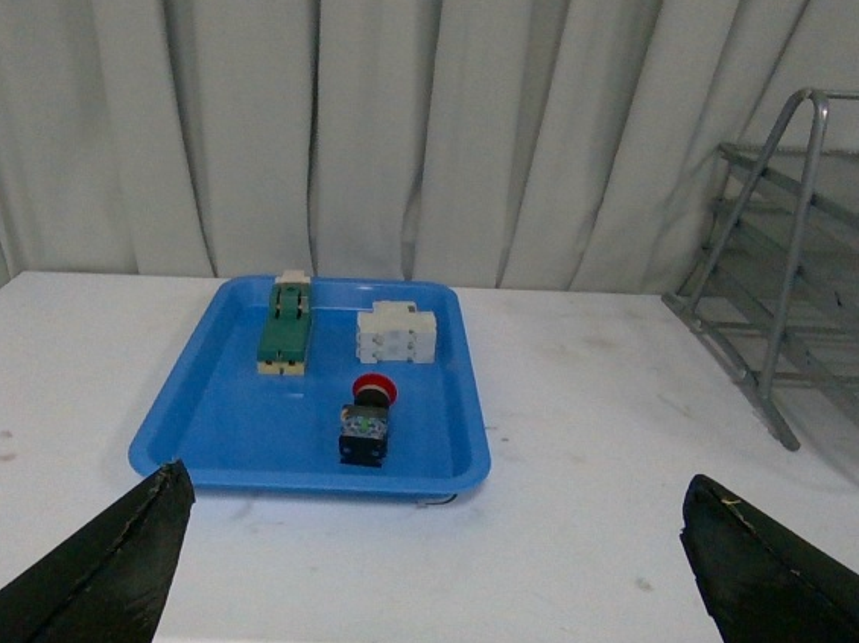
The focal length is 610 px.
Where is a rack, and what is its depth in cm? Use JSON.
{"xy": [756, 283], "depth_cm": 60.4}
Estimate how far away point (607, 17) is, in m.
0.564
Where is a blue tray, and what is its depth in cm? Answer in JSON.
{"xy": [245, 430], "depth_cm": 50.3}
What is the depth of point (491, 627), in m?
0.359
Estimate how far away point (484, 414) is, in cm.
53.2
